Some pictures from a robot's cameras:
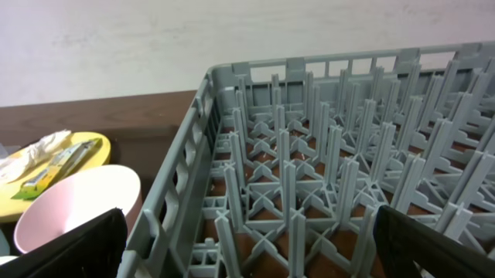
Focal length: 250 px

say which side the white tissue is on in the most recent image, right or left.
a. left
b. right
a.
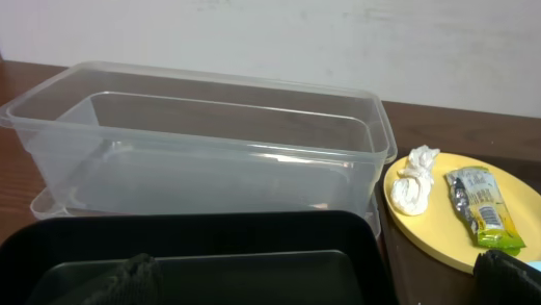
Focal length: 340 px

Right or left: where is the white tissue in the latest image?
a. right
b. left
a.
